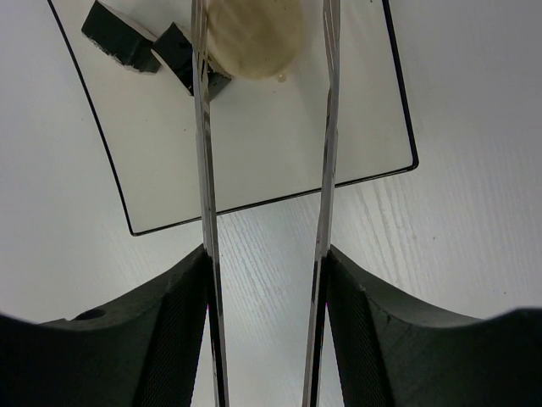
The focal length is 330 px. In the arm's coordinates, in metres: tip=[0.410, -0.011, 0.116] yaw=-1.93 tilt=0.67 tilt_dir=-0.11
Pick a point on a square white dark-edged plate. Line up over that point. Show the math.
Square white dark-edged plate: pixel (268, 123)
Going straight down, the gripper lands at: (292, 201)
Gap right in the picture ≈ -0.017 m
Gap up in the picture ≈ 0.058 m
Picture right, in the arm's axes = (cos(yaw), sin(yaw)) = (cos(-1.93), sin(-1.93)) = (-0.352, -0.936)
Picture up, in the arm's axes = (-sin(yaw), cos(yaw)) = (0.936, -0.352)
Move = gap right × picture right + gap up × picture up = -0.017 × (-0.352, -0.936) + 0.058 × (0.936, -0.352) = (0.060, -0.005) m
Target = tip + move = (0.410, -0.011) + (0.060, -0.005) = (0.470, -0.016) m
Length of the move = √(0.060² + (-0.005)²) = 0.060 m
Lined up already (within 0.02 m)? 0.060 ≥ 0.02, so no
